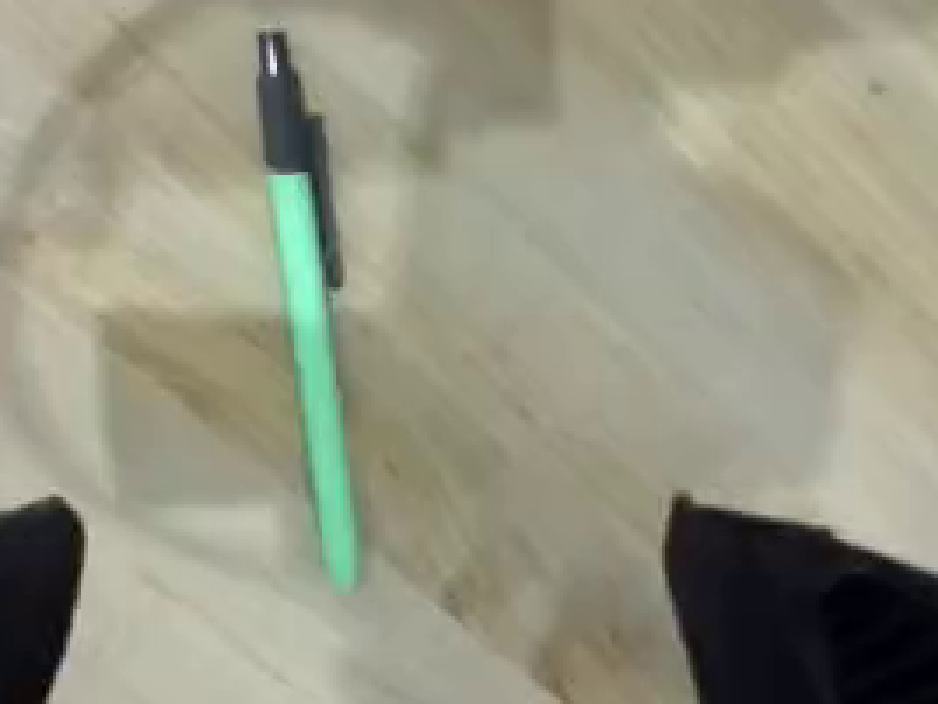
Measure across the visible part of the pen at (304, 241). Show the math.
True size ≈ 14.4 cm
Opposite edges: (280, 31), (345, 588)
Size in the image = √((345 − 280)² + (588 − 31)²) = 561 px
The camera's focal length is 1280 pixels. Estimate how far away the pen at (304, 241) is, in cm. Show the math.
Depth = focal length × true size / size in the image = 1280 × 14.4 / 561 = 32.9 cm
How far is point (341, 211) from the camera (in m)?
0.324
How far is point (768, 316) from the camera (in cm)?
33.9
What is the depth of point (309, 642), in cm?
36.0
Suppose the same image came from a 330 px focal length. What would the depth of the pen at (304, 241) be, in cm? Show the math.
Depth = focal length × true size / size in the image = 330 × 14.4 / 561 = 8.5 cm
